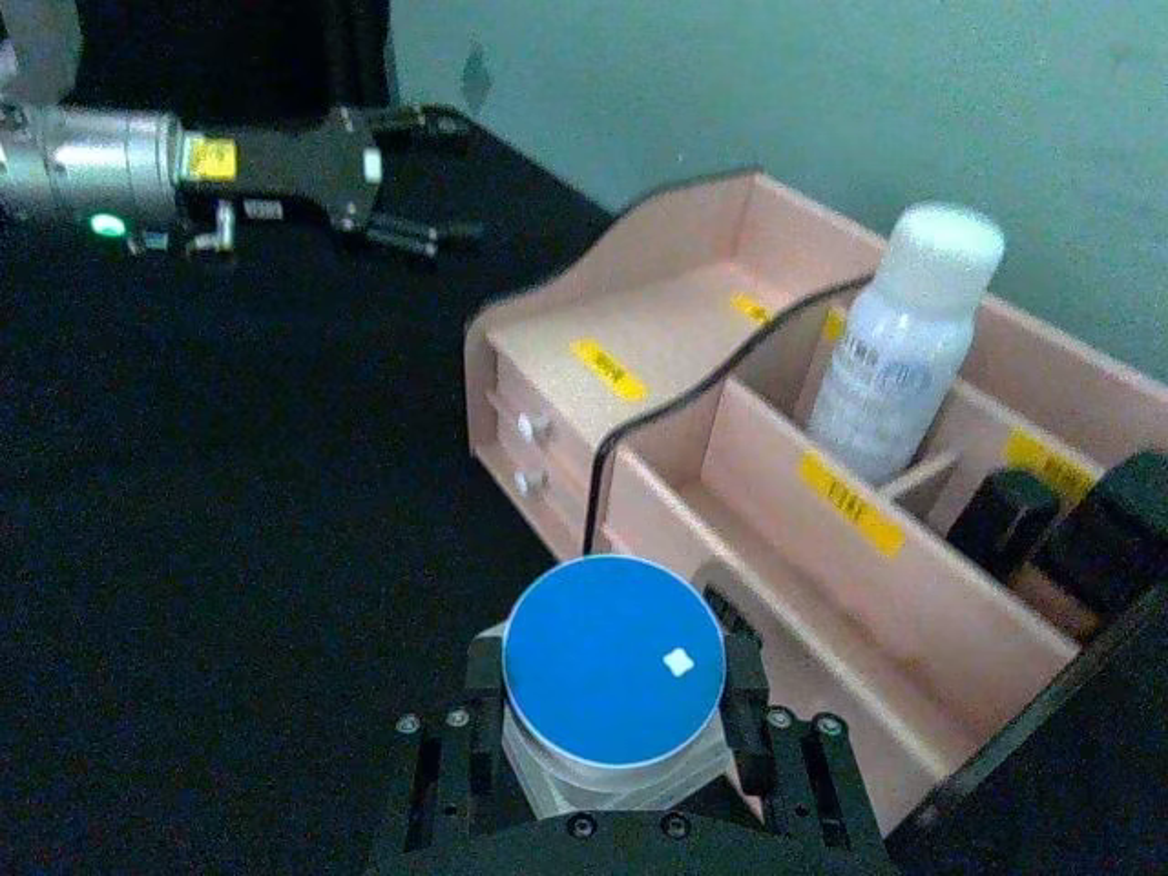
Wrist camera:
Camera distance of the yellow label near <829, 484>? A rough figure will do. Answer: 28 centimetres
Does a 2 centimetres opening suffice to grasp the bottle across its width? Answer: No
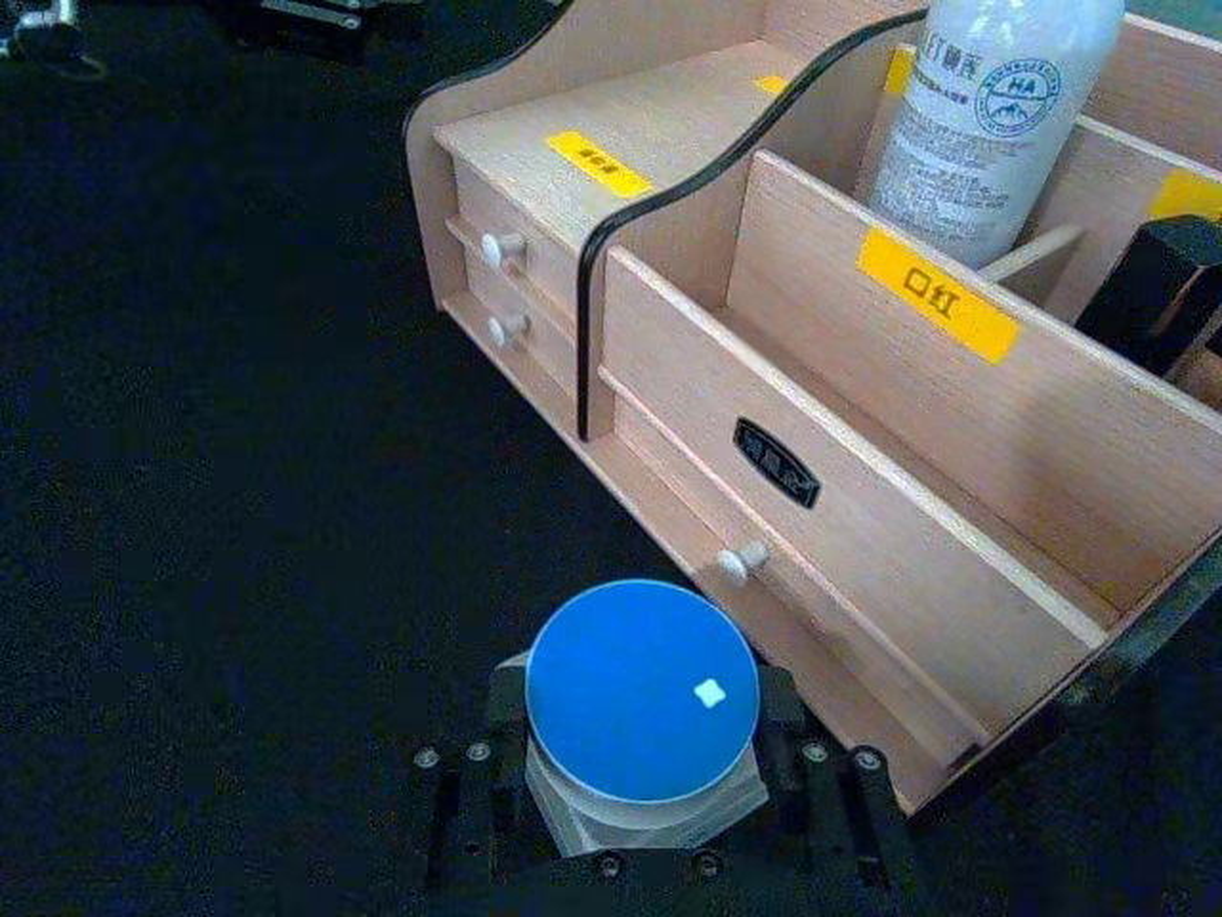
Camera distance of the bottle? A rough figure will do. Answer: 18 centimetres
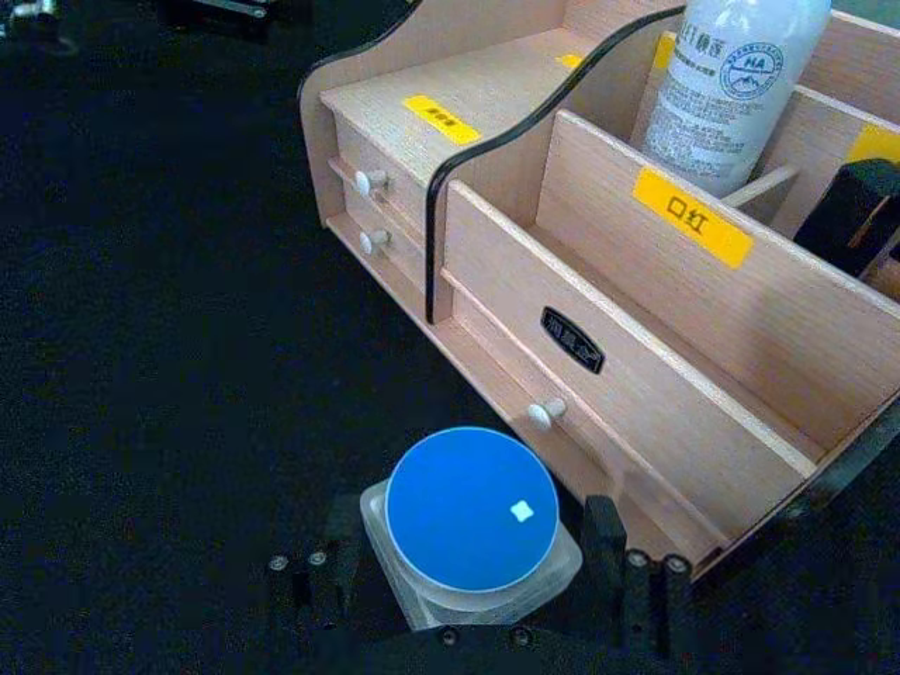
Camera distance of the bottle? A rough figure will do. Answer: 18 centimetres
